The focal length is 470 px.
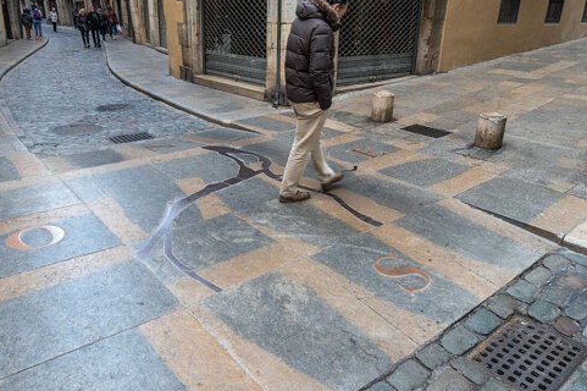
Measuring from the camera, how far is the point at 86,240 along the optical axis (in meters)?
3.71

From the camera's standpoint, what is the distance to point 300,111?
4.42m

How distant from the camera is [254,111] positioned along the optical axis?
826 cm

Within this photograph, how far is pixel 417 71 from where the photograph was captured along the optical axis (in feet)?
35.8

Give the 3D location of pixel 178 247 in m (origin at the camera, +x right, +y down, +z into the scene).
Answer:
(-0.92, 0.41, 3.69)

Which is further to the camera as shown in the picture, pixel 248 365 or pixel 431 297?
pixel 431 297

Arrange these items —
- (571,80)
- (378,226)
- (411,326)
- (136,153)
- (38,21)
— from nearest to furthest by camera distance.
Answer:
(411,326), (378,226), (136,153), (571,80), (38,21)

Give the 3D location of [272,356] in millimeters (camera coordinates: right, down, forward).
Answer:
(-122, 886, 2641)

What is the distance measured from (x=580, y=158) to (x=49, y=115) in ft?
26.7

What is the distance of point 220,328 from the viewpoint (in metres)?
2.82

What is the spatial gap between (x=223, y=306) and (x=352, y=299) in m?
0.85

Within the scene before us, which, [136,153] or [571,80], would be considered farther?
[571,80]

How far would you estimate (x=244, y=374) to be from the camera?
250cm

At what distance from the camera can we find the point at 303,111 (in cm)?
442

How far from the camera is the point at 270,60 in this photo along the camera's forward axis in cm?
875

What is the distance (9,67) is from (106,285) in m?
13.4

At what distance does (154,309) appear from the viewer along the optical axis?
294cm

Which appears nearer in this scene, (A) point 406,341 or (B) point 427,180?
(A) point 406,341

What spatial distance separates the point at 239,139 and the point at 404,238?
340cm

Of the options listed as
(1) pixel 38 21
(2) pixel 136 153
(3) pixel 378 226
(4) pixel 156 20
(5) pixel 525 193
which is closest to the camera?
(3) pixel 378 226

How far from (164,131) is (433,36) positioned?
6792mm

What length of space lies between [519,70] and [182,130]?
848 centimetres

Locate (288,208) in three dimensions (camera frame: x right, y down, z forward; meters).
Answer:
(-0.06, 0.12, 4.50)
